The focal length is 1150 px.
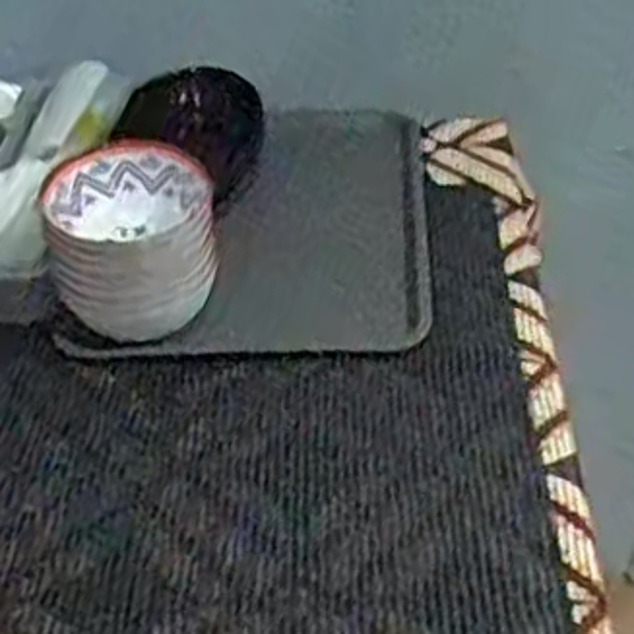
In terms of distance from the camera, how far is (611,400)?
1.856 meters

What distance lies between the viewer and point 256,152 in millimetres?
1186

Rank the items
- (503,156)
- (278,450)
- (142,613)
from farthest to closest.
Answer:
(503,156) → (278,450) → (142,613)

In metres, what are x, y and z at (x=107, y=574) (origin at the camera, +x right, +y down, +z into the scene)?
(-0.129, 0.159, 0.720)

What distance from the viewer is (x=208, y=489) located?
2.505ft

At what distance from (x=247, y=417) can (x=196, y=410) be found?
38 millimetres

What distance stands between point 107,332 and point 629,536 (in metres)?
1.183

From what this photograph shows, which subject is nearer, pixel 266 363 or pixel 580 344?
pixel 266 363

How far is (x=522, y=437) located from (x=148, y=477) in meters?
0.255

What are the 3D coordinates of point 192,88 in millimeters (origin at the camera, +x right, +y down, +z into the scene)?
(-125, -230, 1154)

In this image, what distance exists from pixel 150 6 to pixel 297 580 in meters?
0.680

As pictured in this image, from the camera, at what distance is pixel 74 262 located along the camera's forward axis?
852 mm

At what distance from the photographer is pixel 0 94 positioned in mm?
1122

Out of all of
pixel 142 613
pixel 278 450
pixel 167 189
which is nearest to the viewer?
pixel 142 613

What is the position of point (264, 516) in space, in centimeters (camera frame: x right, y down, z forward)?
(-3.3, 12.7, 74.2)

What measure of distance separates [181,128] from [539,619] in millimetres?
665

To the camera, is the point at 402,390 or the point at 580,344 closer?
the point at 402,390

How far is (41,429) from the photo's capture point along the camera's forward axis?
2.688ft

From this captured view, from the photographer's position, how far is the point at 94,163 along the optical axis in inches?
34.67

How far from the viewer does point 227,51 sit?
125.7 cm

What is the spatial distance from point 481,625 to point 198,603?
16.9cm

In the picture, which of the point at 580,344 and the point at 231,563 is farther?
the point at 580,344

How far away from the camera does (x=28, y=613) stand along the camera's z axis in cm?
70.0
